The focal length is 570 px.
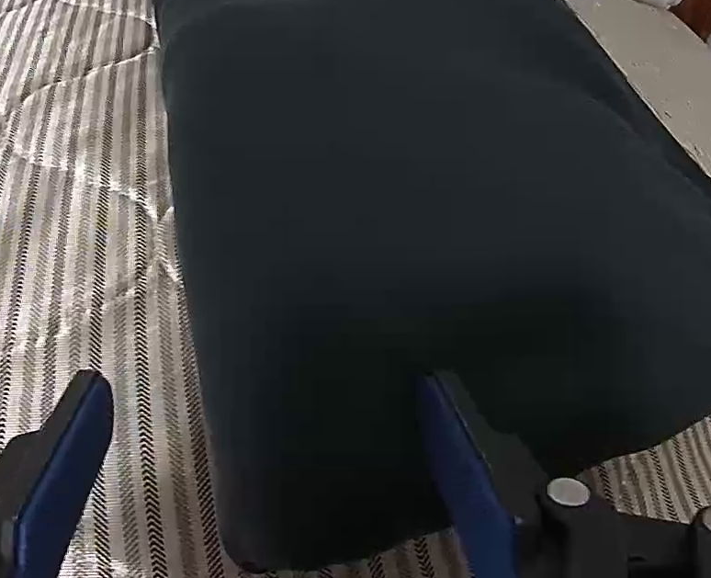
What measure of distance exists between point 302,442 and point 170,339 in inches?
3.32

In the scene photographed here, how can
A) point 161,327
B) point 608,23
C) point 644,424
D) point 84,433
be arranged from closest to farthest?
point 84,433 < point 644,424 < point 161,327 < point 608,23

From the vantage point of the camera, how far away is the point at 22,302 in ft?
0.58

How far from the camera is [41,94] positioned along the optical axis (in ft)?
0.78

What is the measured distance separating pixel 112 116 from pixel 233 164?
0.13 meters

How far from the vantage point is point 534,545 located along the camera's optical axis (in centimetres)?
7.3

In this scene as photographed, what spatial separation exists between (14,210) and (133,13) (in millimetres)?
172

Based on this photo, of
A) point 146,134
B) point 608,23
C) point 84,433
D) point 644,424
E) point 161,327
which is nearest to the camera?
point 84,433

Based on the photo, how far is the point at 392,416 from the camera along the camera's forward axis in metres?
0.13

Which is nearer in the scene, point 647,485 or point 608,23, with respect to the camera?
point 647,485

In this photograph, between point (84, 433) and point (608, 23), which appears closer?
point (84, 433)

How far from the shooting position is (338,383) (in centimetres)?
12.8

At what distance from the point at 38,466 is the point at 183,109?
0.12 metres

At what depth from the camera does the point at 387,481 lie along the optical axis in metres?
0.12

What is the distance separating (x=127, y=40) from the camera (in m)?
0.28

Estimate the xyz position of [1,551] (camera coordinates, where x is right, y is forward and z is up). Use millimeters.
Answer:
(-46, 60, -37)

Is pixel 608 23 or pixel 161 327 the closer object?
pixel 161 327

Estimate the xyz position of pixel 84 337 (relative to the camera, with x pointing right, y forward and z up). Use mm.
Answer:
(-91, 177, -18)

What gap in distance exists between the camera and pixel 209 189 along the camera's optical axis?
15.1 cm

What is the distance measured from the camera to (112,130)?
0.23m

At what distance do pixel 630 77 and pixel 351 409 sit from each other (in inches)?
16.83

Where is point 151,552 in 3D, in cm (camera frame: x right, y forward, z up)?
(-5.6, 14.4, -7.8)

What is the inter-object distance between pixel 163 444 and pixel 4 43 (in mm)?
251
